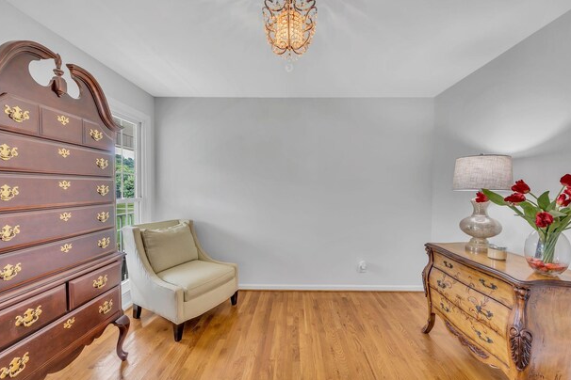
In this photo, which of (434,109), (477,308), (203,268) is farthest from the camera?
(434,109)

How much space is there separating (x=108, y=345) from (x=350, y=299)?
2.27 meters

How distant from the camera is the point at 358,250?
9.35ft

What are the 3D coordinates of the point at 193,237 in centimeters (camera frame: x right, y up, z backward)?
(-105, -55, -267)

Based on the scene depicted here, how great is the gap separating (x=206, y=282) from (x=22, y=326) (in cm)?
117

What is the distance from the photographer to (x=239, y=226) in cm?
286

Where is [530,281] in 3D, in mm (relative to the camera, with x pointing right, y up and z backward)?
(1205, -454, -1138)

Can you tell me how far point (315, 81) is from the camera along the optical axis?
2.42 metres

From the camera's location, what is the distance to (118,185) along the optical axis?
251cm

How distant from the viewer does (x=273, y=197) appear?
2856 mm

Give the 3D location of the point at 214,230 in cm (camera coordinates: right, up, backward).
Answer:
(-87, -50, -286)

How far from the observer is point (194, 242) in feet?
8.71

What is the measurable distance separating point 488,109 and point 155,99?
11.5 feet

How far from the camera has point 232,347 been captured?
1828 mm

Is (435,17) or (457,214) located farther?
(457,214)

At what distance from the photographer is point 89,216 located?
1.42 metres

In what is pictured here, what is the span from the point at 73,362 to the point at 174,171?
1.91 metres

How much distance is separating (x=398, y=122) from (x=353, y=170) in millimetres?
778

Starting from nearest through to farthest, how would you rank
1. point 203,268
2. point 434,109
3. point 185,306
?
1. point 185,306
2. point 203,268
3. point 434,109

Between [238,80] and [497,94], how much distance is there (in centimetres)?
233

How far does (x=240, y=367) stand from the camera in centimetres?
163

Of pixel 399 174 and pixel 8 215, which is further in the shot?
pixel 399 174

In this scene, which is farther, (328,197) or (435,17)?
(328,197)
